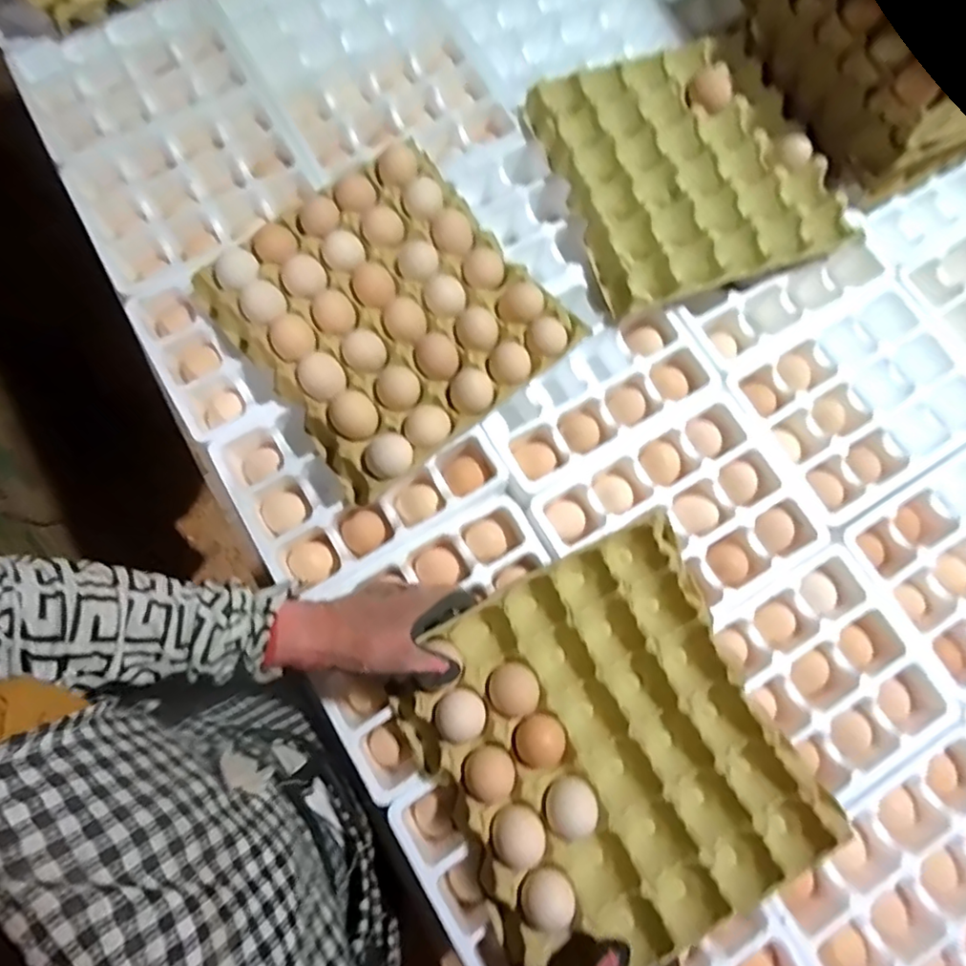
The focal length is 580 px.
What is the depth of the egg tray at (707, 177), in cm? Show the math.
Edge pixels: (582, 241), (825, 160)
True span ≈ 28.2 cm
Span in pixels = √((825 - 582)² + (241 - 160)²) = 256 px
Depth = focal length × true span / span in pixels = 580 × 28.2 / 256 = 63.9 cm
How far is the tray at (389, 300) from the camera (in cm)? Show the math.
Edge pixels: (279, 397), (491, 233)
True span ≈ 27.0 cm
Span in pixels = √((491 - 279)² + (397 - 233)²) = 268 px
Depth = focal length × true span / span in pixels = 580 × 27.0 / 268 = 58.4 cm
